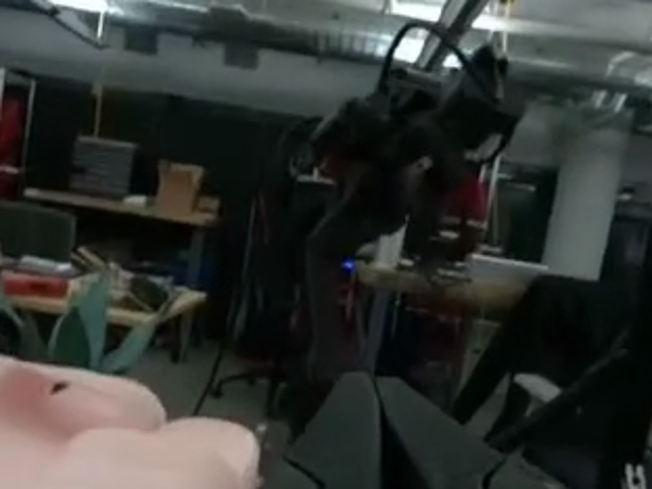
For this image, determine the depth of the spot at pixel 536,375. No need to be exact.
224 cm
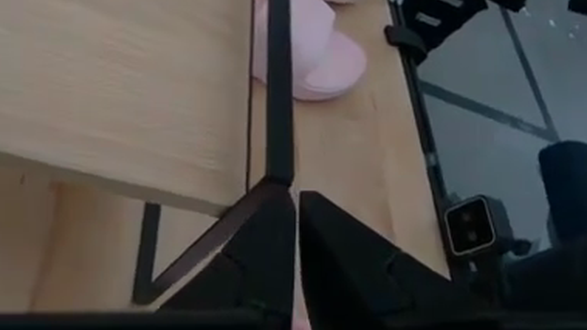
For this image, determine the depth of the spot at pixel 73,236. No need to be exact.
30 cm
